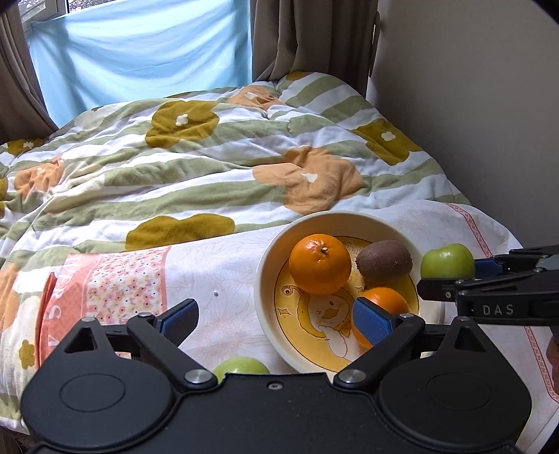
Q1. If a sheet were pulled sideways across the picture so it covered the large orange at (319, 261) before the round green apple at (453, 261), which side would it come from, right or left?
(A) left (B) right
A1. (A)

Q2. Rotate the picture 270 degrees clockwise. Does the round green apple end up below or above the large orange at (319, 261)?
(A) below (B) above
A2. (B)

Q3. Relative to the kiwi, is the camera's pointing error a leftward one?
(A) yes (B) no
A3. (A)

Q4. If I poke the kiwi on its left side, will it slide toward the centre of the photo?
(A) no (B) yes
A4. (A)

